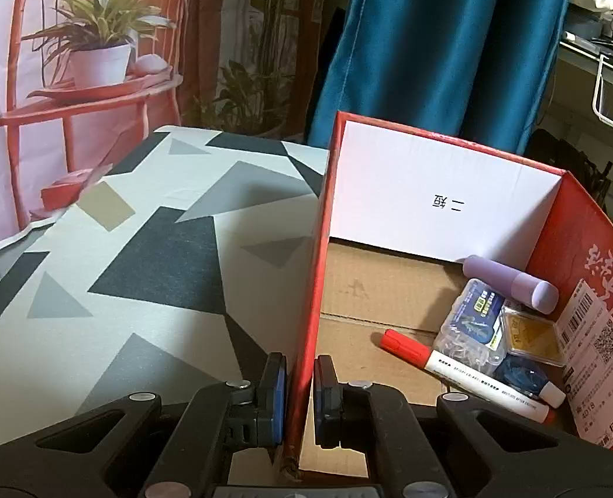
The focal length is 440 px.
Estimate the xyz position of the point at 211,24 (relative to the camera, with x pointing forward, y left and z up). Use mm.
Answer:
(955, 230, 552)

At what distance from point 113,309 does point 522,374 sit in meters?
0.309

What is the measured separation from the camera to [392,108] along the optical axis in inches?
23.18

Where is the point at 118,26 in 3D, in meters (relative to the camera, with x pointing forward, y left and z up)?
(0.770, 0.390, 0.469)

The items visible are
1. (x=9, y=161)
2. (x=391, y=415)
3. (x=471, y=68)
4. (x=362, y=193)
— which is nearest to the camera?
(x=391, y=415)

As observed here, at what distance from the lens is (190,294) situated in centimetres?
33.3

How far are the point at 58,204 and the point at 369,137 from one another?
795mm

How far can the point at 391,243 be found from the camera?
40.1 cm

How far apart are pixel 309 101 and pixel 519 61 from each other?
91.1 centimetres

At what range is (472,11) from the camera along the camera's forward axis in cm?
47.1

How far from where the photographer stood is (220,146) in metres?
0.568

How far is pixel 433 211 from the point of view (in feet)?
1.264

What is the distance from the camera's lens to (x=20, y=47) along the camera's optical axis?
0.629m

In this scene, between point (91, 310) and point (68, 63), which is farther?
point (68, 63)

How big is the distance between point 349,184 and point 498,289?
15.9 cm

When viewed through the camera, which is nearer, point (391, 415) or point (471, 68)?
point (391, 415)

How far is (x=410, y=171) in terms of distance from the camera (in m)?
0.372
